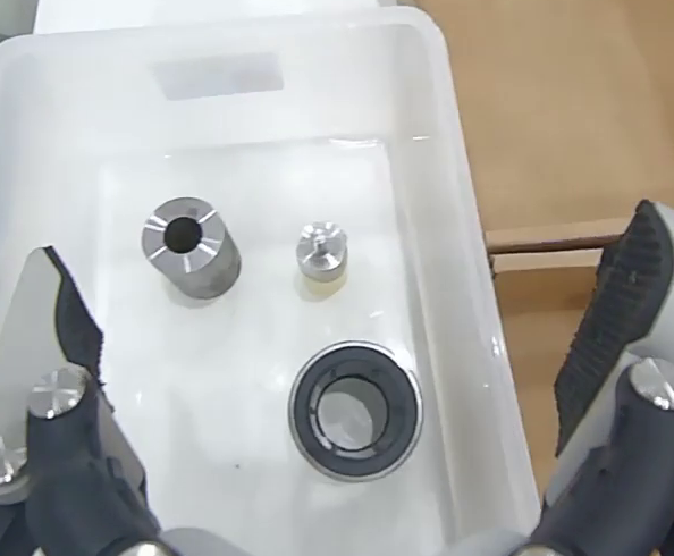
Who's closer to the camera, the spot at [156, 439] or the spot at [170, 32]?
Answer:
spot at [170, 32]
How far is the bore at [184, 233] from where the picture was taken (centimetres)? Just the number.
Answer:
26.0
Guess how far the spot at [163, 142] is from the lens. Give it in centimetres. Just the number.
Answer:
31.1
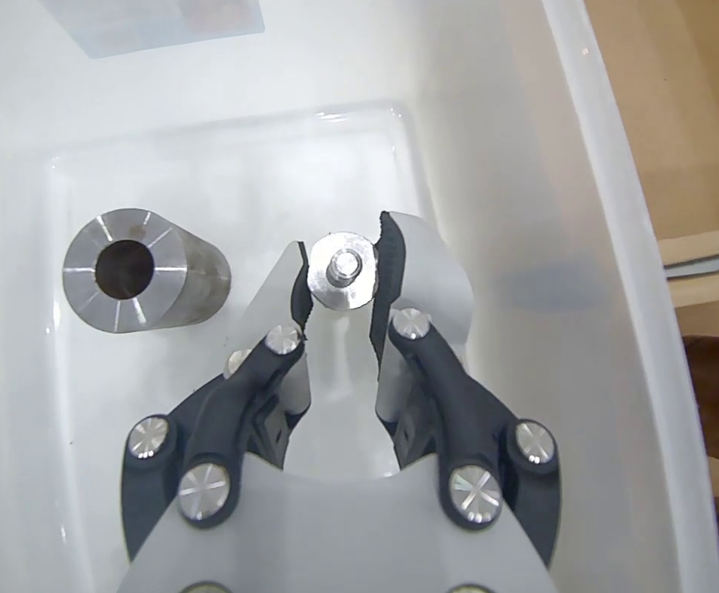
Who's closer to the camera, the spot at [142, 103] or the small flanged stud at [342, 272]?
Answer:
small flanged stud at [342, 272]
How far is the spot at [445, 413] from where the picture was taken (centimetres)? Just the number.
Answer:
7.5
Guess how far the spot at [54, 246] is from the lens. Give it in centimetres. Just the number.
Answer:
15.3
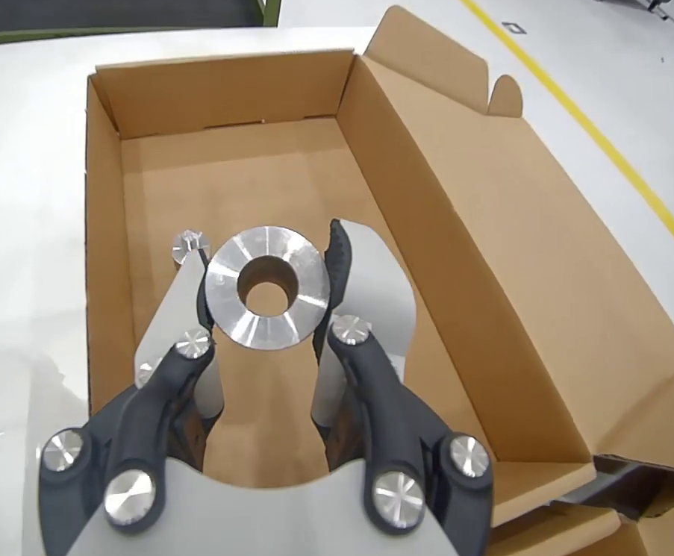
Who's closer to the camera, the spot at [542, 105] or the spot at [651, 492]?
Answer:
spot at [651, 492]
How far is the spot at [519, 392] from where the picture was taken (centimetres)? Just the number.
Answer:
21.2
Guess how far the spot at [536, 401] is from the lens. Give it in centimetres. Just the number.
Answer:
20.3
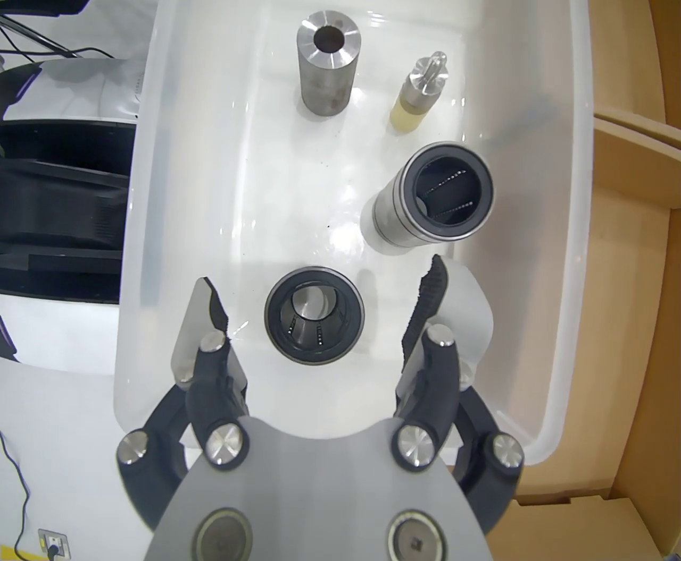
Who's closer to the camera, the silver bearing at [430, 197] or the cylinder at [327, 65]?
Answer:
cylinder
How far is the spot at [549, 73] from where the picture was taken (centimetres)? Just the number.
Answer:
11.8
Guess how far the spot at [185, 85] is from the lens. Give it in centimetres. Just the number.
Answer:
12.2
